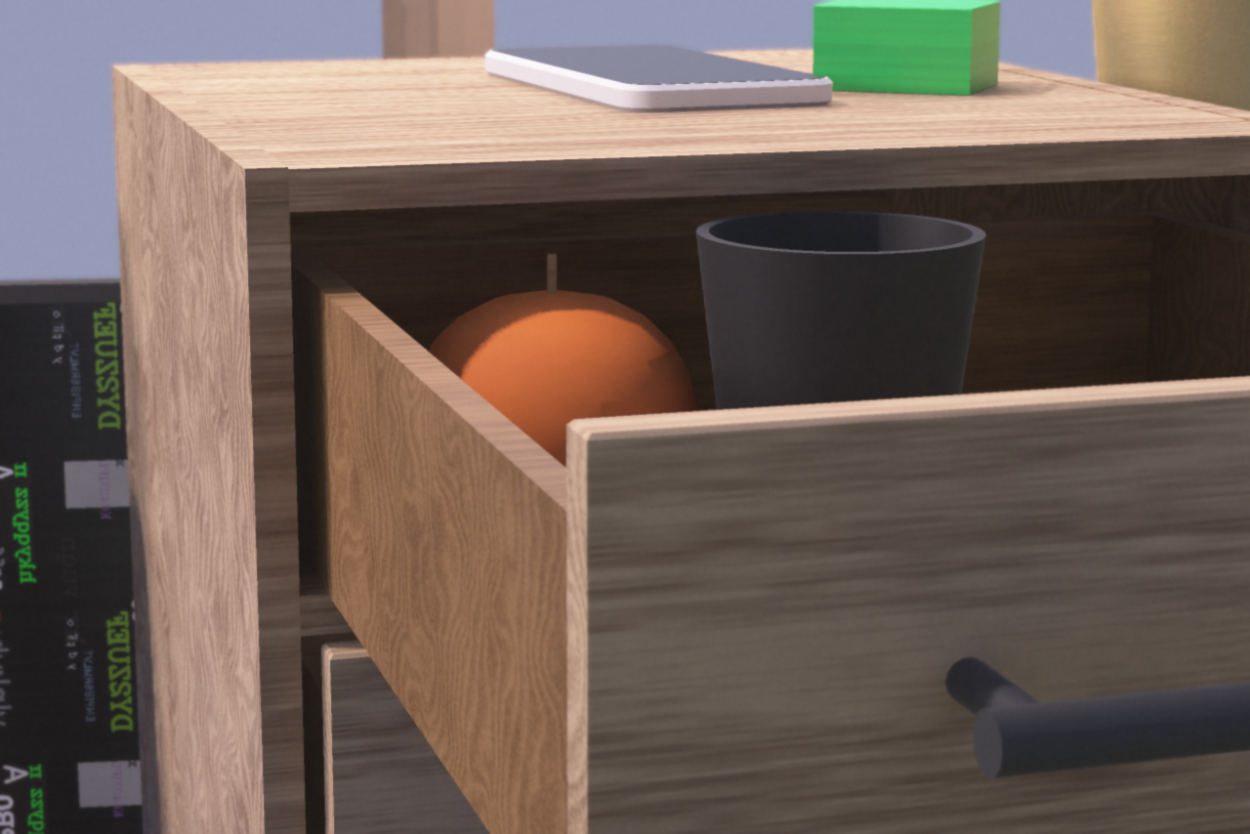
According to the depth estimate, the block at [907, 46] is 81.7 centimeters from the camera.
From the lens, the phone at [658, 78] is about 78.0 centimeters away.
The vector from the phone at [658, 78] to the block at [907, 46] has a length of 8.7 centimeters.
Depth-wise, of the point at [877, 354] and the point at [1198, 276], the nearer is the point at [877, 354].
